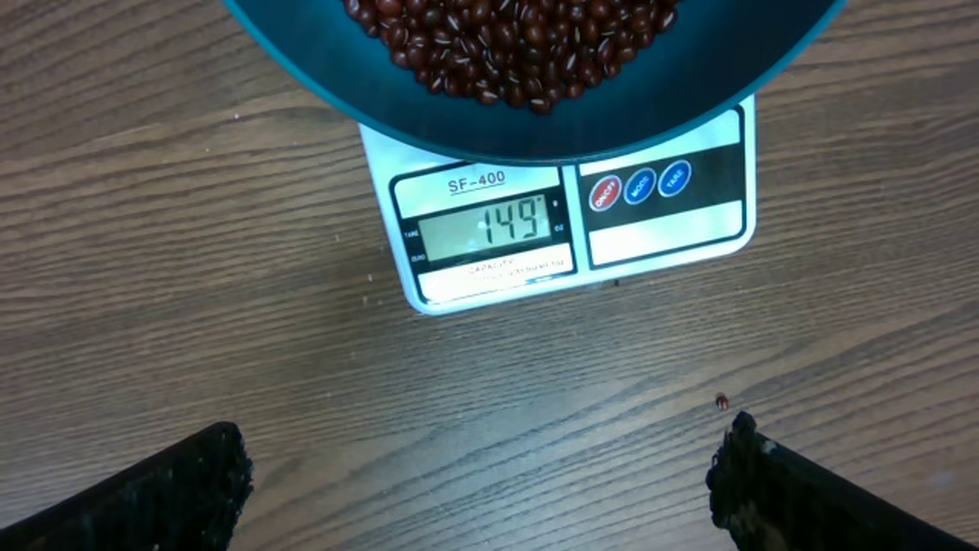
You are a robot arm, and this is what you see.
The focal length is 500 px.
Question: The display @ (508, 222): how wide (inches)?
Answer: 0.7 inches

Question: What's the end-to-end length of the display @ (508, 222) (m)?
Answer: 0.052 meters

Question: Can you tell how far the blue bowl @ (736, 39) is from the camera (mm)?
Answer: 137 millimeters

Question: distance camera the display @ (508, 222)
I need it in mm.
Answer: 205 millimeters

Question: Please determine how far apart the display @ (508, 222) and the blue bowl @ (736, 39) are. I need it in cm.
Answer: 10.1 centimeters

